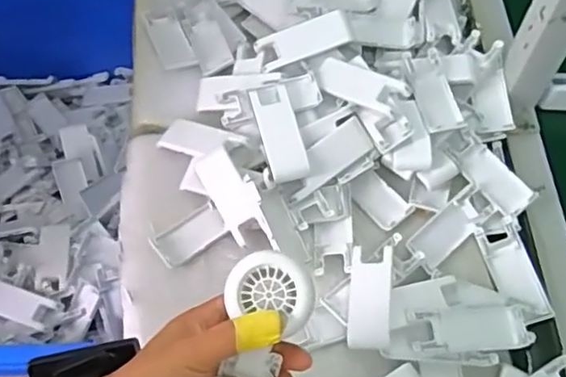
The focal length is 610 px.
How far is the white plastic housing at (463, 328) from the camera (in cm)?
56.4
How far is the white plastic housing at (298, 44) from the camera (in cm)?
64.5
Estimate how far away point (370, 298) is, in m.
0.570
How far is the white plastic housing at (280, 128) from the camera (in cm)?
61.2
